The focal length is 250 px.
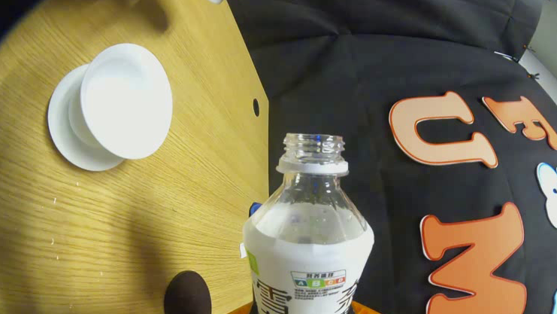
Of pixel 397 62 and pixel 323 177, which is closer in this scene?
pixel 323 177

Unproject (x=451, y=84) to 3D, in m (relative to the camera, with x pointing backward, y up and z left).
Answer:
(-0.664, 0.327, -0.591)

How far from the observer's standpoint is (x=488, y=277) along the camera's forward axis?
33.7 cm

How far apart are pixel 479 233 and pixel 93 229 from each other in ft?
2.350

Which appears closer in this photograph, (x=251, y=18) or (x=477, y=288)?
(x=477, y=288)

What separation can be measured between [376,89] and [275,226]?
29.39 inches

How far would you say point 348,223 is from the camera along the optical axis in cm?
9.0

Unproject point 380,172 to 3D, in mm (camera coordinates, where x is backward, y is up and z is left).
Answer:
(-561, -38, -253)

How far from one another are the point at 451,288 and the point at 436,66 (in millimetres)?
844

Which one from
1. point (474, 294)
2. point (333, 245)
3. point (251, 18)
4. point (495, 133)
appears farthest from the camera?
point (251, 18)

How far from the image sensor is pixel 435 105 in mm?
632

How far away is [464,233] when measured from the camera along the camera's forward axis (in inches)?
16.54

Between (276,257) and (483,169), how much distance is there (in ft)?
2.211

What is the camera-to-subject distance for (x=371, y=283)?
442mm

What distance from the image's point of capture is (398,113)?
2.125 ft

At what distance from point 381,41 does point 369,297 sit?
3.326 feet

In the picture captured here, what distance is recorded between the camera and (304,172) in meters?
0.097

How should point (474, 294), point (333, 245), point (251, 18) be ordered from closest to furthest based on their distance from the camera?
point (333, 245), point (474, 294), point (251, 18)

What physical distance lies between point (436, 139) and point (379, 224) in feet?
1.053

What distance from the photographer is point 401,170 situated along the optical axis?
1.809 ft

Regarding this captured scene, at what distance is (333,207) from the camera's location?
94mm

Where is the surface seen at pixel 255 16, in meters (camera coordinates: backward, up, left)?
(-0.704, 0.561, 0.089)

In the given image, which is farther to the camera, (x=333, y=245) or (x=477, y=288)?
(x=477, y=288)
